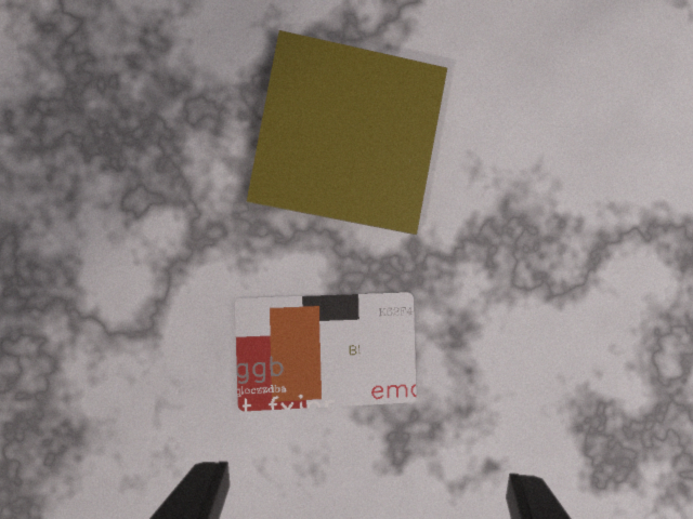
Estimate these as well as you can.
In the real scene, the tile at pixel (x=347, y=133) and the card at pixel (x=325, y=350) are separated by 0.105 m, point to point.
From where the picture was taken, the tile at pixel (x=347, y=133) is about 0.288 m away.
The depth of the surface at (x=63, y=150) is 0.285 m.
